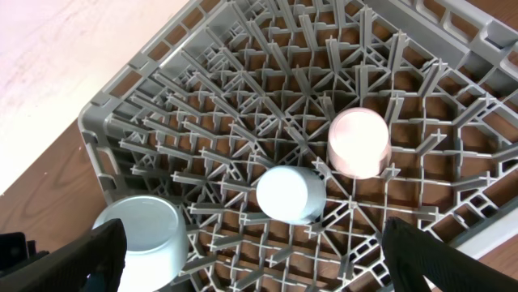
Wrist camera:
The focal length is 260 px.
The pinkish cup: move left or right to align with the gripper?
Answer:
Left.
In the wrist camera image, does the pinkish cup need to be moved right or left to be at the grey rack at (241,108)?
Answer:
Left.
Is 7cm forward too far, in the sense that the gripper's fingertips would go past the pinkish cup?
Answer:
No.
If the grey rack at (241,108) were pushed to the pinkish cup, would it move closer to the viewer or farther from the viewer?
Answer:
Closer.
